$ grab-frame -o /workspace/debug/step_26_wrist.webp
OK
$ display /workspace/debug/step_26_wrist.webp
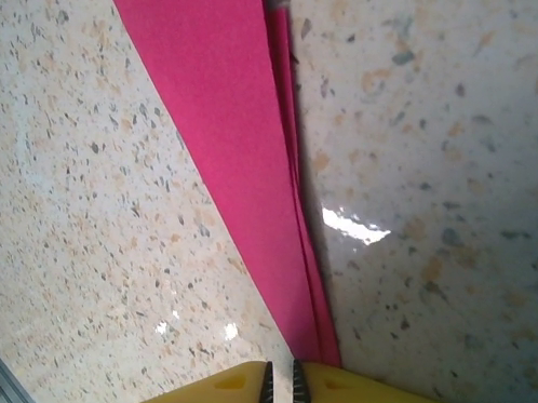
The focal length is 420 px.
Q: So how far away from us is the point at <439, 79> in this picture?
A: 0.060 meters.
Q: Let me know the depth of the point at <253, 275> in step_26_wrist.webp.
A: 0.093 meters.
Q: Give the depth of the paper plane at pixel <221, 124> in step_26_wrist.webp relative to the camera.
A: 0.089 meters.
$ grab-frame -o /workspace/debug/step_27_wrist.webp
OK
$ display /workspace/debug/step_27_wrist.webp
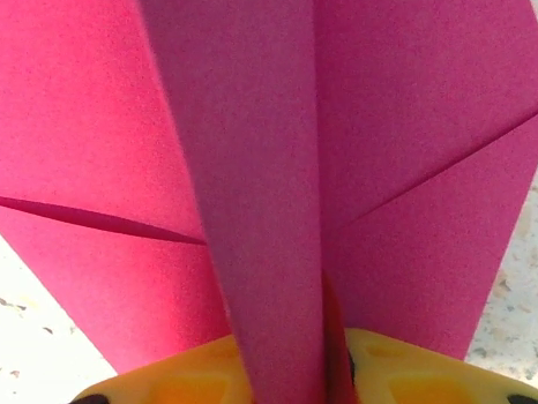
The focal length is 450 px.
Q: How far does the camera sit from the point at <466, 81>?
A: 0.075 meters.
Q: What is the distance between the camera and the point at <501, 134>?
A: 0.077 meters.
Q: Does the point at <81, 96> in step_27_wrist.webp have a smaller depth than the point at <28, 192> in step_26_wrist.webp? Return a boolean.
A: True
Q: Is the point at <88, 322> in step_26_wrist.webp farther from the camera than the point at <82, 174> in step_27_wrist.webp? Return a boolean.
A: True
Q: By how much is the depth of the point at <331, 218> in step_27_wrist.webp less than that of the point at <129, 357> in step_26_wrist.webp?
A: 0.067 meters.
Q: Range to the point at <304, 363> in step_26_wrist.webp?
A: 0.084 meters.
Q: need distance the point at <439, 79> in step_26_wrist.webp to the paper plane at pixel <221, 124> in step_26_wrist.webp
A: 0.044 meters.
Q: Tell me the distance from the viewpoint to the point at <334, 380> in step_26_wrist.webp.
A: 0.076 meters.
